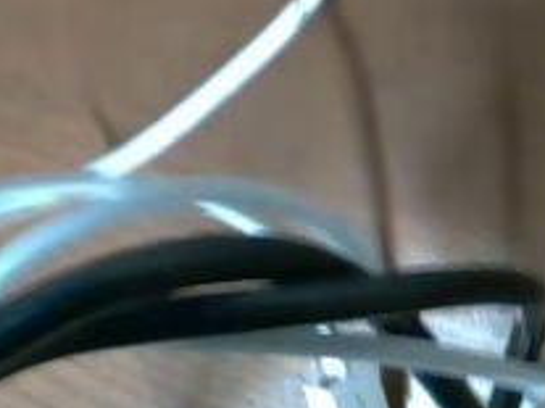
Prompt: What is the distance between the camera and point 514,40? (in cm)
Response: 14.5 centimetres.

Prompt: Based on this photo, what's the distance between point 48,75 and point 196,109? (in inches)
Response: 1.6 inches.

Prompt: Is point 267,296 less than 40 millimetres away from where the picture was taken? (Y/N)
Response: N.

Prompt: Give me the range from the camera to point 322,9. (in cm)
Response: 16.2 centimetres.

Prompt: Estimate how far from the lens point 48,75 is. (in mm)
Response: 194 millimetres.

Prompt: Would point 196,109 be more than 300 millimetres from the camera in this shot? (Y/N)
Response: N.

